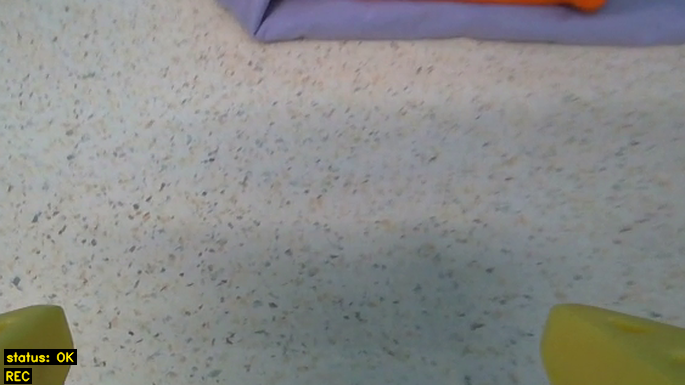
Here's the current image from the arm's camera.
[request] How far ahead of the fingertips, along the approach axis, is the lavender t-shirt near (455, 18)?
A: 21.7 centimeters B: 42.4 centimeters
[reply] A
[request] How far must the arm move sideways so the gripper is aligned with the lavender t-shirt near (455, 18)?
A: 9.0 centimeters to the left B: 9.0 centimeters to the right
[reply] B
